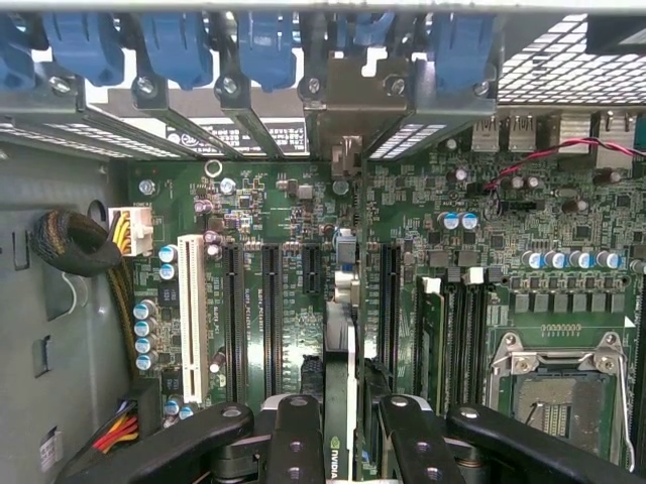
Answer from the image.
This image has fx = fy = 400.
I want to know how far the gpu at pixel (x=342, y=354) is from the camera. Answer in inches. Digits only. 5.3
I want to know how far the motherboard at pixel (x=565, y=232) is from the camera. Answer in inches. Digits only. 8.2
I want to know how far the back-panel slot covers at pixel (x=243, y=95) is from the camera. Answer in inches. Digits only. 3.8
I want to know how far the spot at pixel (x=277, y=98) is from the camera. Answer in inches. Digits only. 3.9
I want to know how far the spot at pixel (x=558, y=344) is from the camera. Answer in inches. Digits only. 8.5
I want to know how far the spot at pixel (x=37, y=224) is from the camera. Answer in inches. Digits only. 5.8
